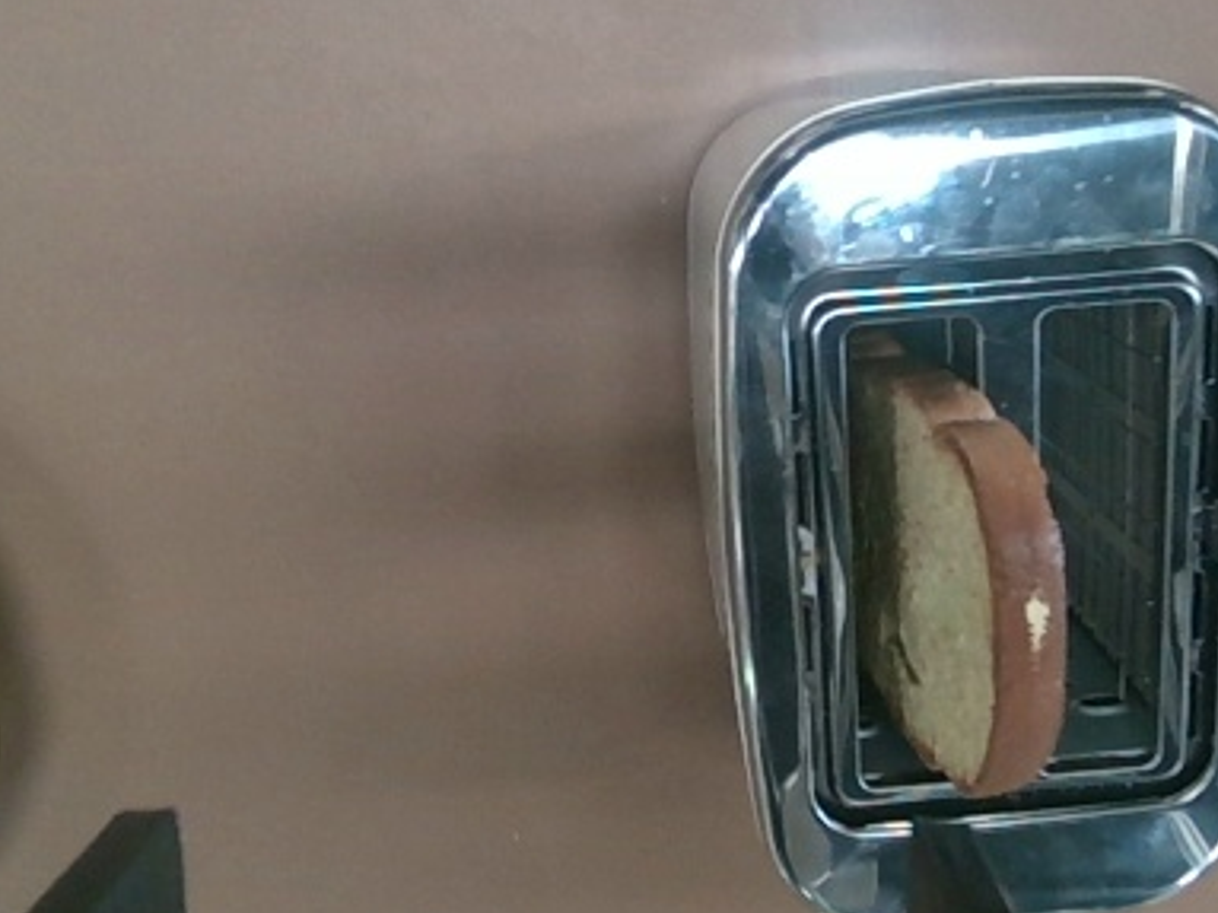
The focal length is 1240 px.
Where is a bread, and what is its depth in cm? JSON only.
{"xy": [955, 529], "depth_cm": 30.6}
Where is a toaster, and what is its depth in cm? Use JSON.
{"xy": [1066, 243], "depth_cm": 31.6}
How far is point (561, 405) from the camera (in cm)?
51.6
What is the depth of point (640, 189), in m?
0.494
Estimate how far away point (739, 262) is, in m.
0.320
